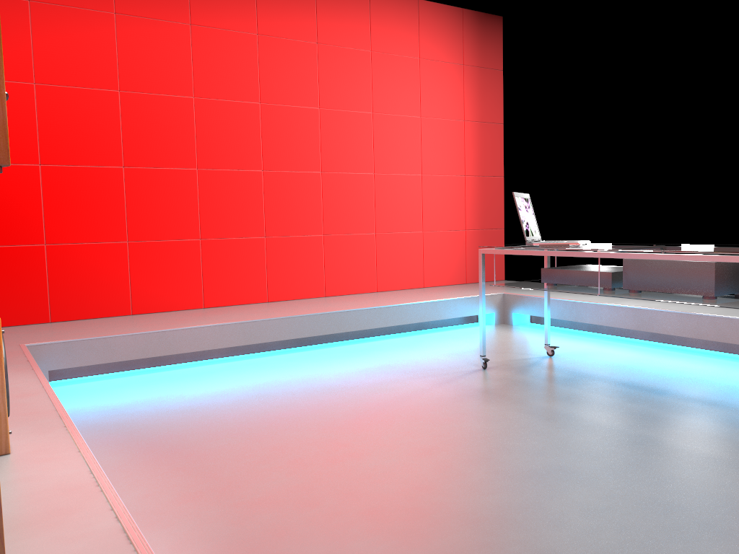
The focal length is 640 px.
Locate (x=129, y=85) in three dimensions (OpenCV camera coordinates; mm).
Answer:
(-1602, -1279, 4272)

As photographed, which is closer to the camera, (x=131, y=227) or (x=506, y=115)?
(x=131, y=227)

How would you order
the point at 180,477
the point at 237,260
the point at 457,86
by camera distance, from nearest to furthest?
the point at 180,477 < the point at 237,260 < the point at 457,86

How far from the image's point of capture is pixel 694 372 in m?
3.39

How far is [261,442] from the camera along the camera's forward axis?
8.08 ft

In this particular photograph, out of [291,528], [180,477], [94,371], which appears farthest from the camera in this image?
[94,371]

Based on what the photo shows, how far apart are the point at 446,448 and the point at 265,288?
2.80 meters

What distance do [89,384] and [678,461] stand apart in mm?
2868

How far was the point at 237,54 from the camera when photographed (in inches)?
183

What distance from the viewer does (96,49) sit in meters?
4.15

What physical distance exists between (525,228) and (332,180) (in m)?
2.17

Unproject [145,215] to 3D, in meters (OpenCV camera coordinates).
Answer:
(-1.53, -0.42, 4.37)

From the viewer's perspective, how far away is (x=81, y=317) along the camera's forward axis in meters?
4.19

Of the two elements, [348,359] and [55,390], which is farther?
[348,359]

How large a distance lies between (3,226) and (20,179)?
0.30 metres

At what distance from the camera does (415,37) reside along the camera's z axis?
5504mm

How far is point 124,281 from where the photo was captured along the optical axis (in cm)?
432

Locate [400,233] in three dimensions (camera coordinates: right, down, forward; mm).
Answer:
(265, -377, 5532)

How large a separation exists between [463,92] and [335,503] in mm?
4674

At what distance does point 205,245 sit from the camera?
15.1 feet

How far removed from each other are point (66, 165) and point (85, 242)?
504 millimetres

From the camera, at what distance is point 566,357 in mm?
3845

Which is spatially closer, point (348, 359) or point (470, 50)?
point (348, 359)
